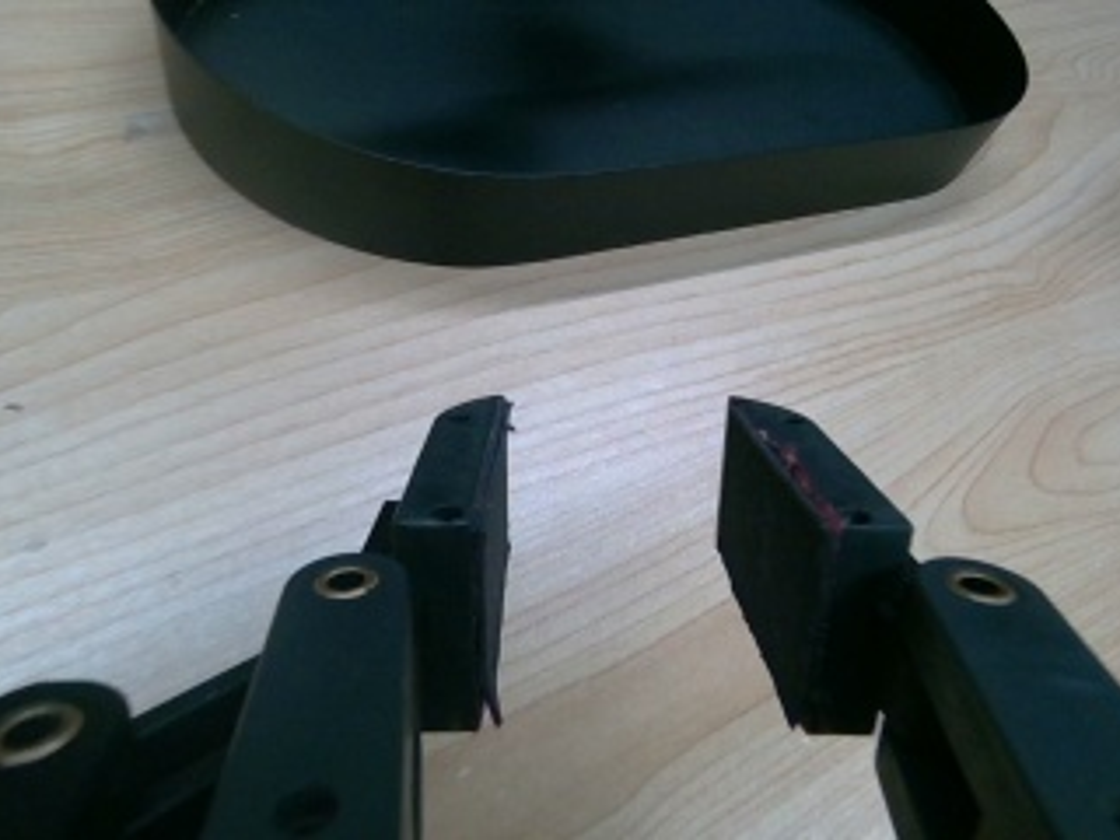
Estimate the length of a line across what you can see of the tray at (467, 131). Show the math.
Actual size ≈ 23.9 cm
Opposite edges: (187, 133), (988, 133)
Size in the image = 988 - 187 = 801 px
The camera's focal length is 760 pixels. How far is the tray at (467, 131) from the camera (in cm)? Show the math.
Distance = focal length · actual size / size in the image = 760 · 23.9 / 801 = 22.7 cm
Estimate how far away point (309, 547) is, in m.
0.15
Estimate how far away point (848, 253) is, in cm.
23.6
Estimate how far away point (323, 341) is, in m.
0.17
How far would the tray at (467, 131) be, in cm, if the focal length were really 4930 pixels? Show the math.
Distance = focal length · actual size / size in the image = 4930 · 23.9 / 801 = 147.1 cm
